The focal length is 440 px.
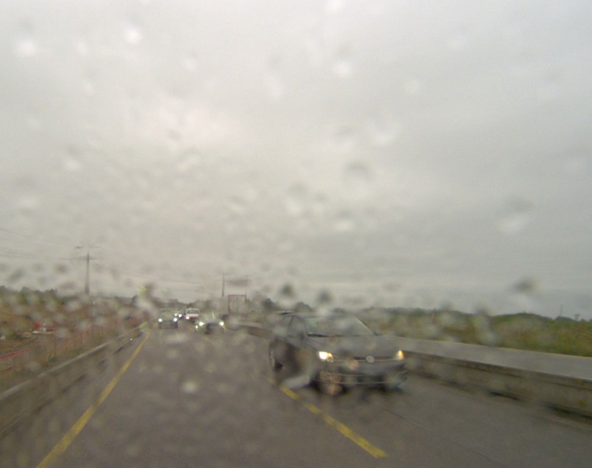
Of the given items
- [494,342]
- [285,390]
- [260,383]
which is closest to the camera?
[285,390]

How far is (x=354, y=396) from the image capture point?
328 inches

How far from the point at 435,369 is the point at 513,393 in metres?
2.15

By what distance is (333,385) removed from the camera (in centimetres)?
900

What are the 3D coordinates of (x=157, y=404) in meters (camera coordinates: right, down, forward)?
(-2.41, 2.92, 7.12)

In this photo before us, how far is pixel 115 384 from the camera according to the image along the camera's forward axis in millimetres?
9086

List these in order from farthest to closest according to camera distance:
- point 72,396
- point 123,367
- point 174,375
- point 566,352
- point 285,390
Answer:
point 566,352, point 123,367, point 174,375, point 285,390, point 72,396

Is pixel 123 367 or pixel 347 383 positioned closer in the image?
pixel 347 383

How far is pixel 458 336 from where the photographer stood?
24.7 meters

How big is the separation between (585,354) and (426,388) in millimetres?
10021

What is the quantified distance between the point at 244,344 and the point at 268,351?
9265mm

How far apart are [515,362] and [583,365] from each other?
1.49m

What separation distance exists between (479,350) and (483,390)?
1018 centimetres

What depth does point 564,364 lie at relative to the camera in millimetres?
14244

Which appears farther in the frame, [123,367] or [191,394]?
[123,367]

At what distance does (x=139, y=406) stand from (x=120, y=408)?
1.04 ft

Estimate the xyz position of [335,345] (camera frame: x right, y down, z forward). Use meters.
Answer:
(0.72, 2.22, 9.22)

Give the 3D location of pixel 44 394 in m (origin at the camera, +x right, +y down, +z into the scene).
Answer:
(-4.12, 2.55, 6.27)

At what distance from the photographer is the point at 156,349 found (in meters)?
17.6

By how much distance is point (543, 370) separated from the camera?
12.7m

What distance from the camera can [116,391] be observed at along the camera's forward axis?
8.24 metres

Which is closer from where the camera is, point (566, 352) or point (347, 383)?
point (347, 383)

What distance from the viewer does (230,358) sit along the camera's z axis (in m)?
14.4
